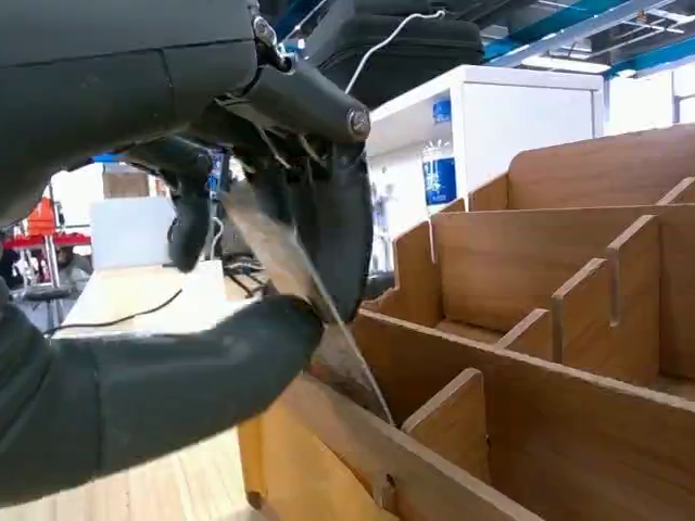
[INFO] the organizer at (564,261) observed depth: 16.1 centimetres
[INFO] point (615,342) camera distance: 12.4 centimetres
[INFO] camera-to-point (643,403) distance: 7.8 centimetres
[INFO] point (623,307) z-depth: 12.5 centimetres
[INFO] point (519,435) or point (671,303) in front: point (519,435)
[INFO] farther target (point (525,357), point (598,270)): point (598,270)
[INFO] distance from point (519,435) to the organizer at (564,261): 8.1 centimetres
